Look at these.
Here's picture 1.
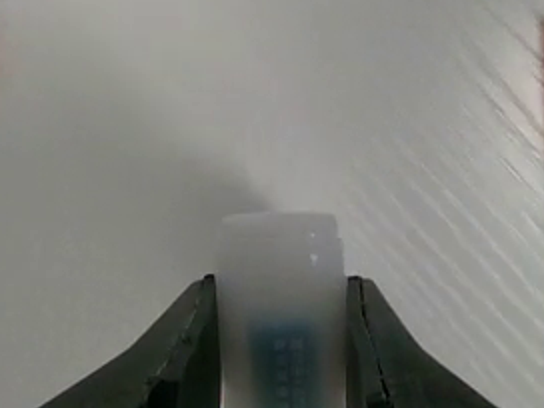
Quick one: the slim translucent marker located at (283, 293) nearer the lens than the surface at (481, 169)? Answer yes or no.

yes

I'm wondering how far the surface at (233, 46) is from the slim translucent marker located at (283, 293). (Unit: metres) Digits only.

0.066

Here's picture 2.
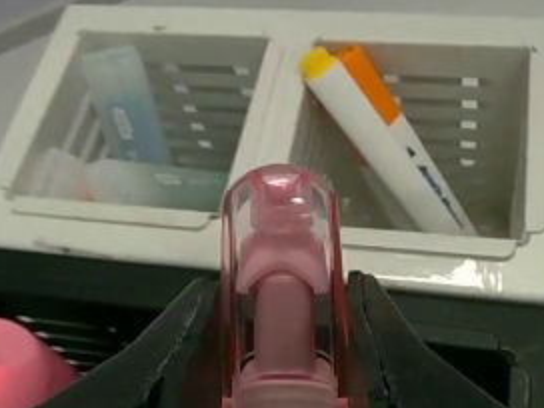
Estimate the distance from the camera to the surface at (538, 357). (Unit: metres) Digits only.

0.197

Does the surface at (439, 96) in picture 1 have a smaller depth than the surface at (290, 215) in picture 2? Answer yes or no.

no

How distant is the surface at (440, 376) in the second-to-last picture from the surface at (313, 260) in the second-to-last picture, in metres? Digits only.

0.054

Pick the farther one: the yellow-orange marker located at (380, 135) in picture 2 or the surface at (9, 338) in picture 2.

yellow-orange marker located at (380, 135) in picture 2

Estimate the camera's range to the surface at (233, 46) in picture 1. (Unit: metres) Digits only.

0.184

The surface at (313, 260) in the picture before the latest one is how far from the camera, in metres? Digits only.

0.147

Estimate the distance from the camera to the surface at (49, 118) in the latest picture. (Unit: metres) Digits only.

0.280

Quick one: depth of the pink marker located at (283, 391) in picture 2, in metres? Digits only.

0.133

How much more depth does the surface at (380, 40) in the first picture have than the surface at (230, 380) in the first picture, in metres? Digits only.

0.035

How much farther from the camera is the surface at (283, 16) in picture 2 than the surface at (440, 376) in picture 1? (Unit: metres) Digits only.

0.186

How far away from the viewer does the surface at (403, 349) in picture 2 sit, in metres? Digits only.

0.105

